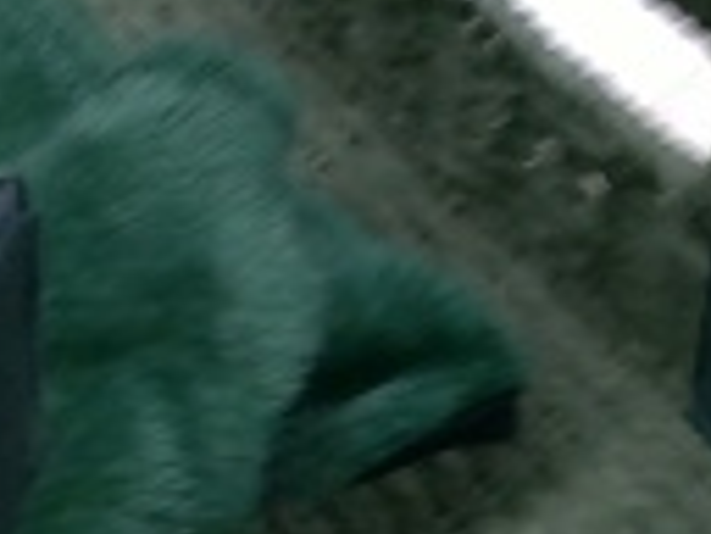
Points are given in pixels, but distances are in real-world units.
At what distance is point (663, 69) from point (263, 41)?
8.5cm

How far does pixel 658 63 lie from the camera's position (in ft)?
0.851

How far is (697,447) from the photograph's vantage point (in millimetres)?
225

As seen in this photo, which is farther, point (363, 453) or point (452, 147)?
point (452, 147)

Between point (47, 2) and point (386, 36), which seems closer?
point (386, 36)

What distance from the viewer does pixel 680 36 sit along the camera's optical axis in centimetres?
26.2

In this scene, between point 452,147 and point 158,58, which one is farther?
point 452,147

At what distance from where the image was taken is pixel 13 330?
9.4cm

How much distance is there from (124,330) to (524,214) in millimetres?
87

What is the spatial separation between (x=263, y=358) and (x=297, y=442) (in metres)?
0.024

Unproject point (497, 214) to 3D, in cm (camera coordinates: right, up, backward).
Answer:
(2.6, 1.0, -23.0)

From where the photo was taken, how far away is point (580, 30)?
262mm

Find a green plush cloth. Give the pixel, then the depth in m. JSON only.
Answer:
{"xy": [152, 330], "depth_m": 0.164}

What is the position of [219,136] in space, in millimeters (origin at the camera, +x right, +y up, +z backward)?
(-20, 19, -176)

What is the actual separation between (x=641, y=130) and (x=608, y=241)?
34 millimetres

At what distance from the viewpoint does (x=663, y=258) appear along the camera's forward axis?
194 millimetres

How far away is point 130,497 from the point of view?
0.161 meters

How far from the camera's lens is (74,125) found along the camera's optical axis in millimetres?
174
